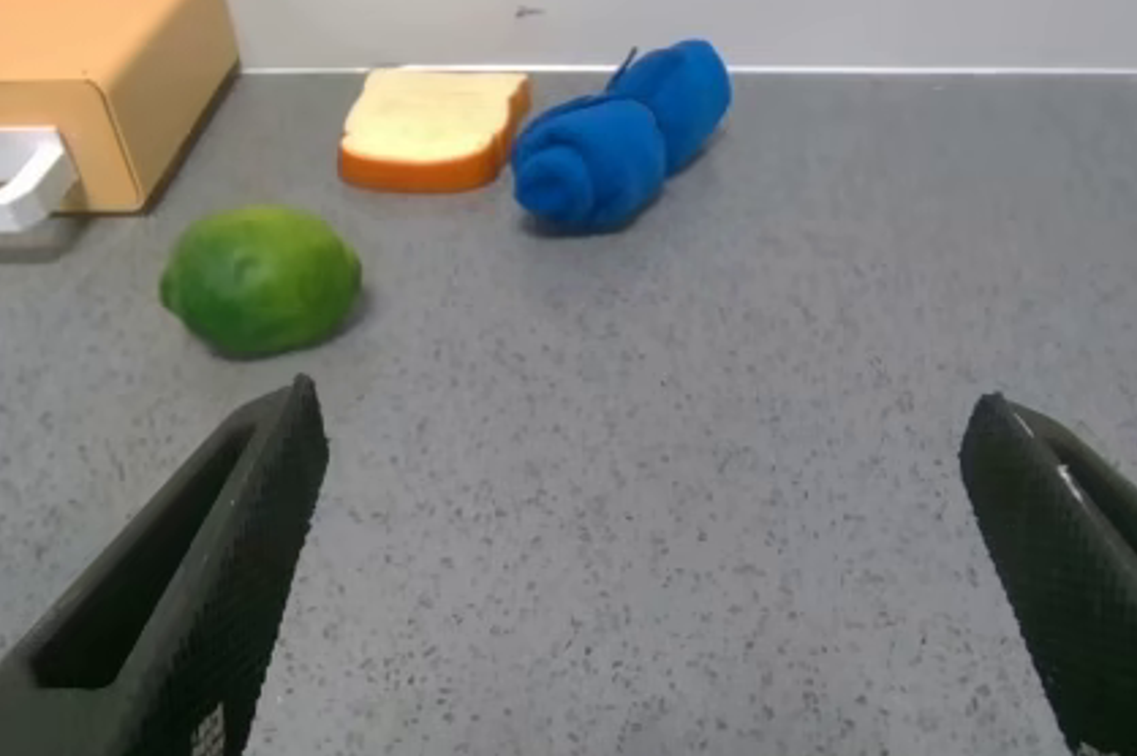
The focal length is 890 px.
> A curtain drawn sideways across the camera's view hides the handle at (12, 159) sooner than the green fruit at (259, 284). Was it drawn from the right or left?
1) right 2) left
2) left
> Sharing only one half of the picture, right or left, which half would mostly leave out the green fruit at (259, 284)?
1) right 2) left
1) right
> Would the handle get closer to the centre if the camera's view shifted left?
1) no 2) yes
2) yes
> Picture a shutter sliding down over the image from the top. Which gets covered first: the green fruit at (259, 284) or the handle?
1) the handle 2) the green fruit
1) the handle
